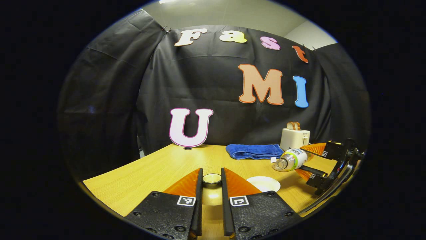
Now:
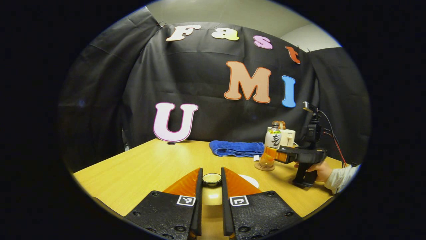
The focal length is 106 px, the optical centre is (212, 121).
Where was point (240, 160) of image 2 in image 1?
[258, 163]
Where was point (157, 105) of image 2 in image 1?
[172, 111]
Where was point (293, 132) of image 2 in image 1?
[308, 132]
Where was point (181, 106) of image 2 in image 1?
[197, 111]
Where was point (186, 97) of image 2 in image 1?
[201, 102]
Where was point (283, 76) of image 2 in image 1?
[293, 77]
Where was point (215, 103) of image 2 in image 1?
[230, 107]
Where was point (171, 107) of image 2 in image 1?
[186, 112]
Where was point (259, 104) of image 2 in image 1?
[273, 106]
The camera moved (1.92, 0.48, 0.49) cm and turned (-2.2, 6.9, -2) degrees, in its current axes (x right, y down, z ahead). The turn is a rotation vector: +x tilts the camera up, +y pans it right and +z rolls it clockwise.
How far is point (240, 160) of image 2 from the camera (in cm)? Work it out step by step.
In image 1: (258, 163)
Lens distortion: too large to triangulate
Depth by eye ≈ 42.4 cm
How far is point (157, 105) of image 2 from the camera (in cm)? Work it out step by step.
In image 1: (172, 111)
Lens distortion: too large to triangulate
Depth by eye ≈ 67.4 cm
